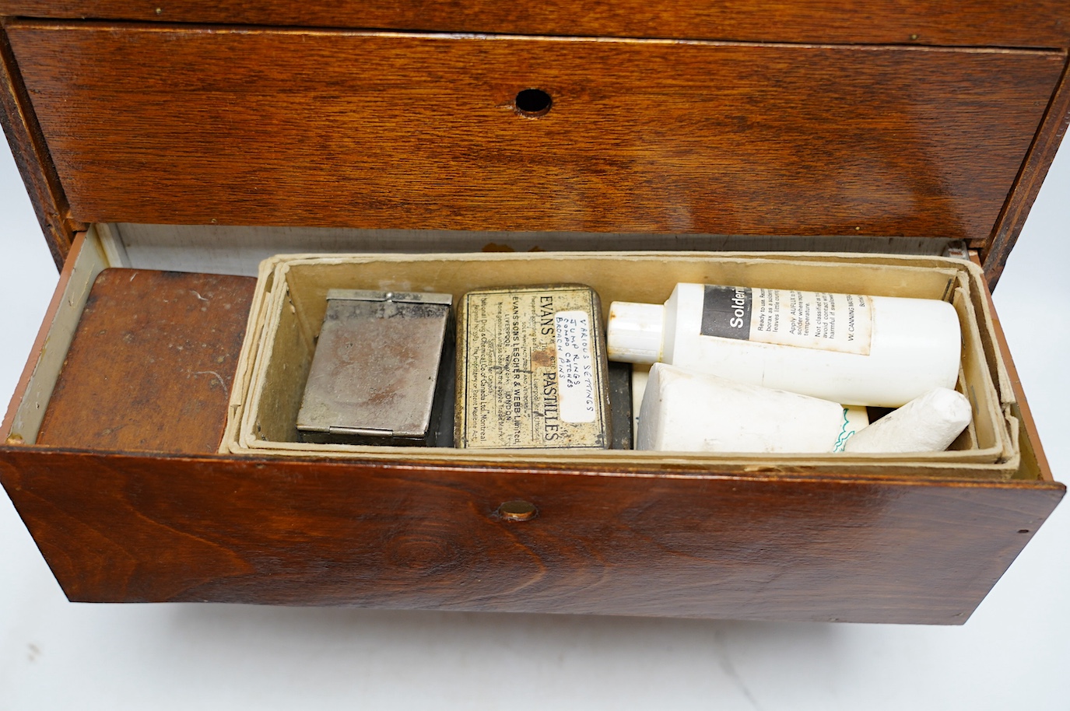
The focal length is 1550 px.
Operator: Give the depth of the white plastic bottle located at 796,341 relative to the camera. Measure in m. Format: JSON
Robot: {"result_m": 0.652}
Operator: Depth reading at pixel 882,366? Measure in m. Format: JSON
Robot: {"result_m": 0.650}
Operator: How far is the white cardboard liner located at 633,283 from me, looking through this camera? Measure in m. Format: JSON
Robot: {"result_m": 0.682}
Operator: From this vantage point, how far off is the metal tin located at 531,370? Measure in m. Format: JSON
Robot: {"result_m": 0.664}
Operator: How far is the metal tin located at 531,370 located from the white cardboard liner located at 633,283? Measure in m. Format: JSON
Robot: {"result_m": 0.062}
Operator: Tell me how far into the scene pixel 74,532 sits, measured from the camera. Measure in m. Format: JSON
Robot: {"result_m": 0.618}
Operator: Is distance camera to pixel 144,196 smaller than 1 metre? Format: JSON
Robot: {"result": true}
